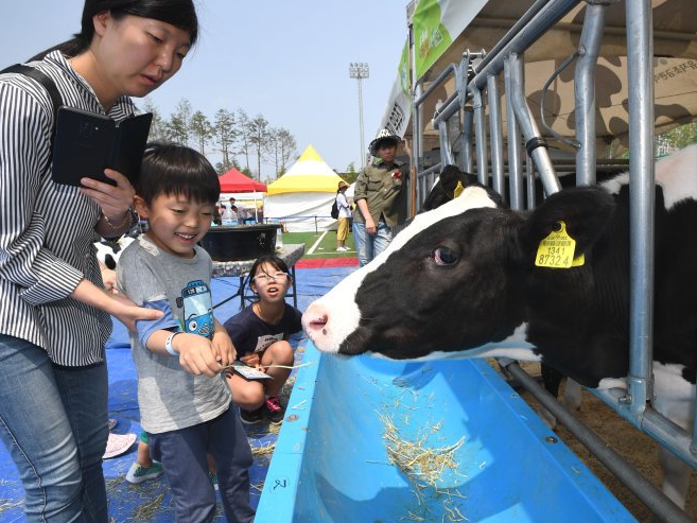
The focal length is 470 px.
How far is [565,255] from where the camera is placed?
4.12 feet

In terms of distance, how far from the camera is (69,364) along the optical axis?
1264 mm

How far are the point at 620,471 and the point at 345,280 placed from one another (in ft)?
3.15

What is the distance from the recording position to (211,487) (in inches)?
62.4

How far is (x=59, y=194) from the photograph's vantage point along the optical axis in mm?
1231

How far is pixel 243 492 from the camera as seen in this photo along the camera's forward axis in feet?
5.64

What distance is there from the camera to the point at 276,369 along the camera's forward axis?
284 cm

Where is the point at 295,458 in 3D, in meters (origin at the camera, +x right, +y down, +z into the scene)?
(-0.16, 0.61, 1.47)

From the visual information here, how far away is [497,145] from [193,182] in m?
1.27

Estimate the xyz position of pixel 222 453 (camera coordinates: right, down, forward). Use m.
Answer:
(-0.45, 0.69, 1.72)

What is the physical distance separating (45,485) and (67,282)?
50 centimetres

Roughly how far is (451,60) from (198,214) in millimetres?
2427

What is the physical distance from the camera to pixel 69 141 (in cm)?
113

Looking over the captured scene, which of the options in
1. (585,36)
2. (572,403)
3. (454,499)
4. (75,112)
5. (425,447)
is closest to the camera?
(75,112)

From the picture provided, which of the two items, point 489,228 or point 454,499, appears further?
point 454,499

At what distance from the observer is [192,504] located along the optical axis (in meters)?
1.54

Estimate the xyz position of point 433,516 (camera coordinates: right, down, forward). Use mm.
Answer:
(337, 1004, 1829)

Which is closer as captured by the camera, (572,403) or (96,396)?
(96,396)

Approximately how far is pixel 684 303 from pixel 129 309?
1486 mm

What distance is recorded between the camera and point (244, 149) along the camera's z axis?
56.0 metres

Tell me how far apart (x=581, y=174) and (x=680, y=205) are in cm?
29

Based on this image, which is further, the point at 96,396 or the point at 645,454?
the point at 645,454

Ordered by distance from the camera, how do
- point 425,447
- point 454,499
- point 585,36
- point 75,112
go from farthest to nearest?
1. point 425,447
2. point 454,499
3. point 585,36
4. point 75,112
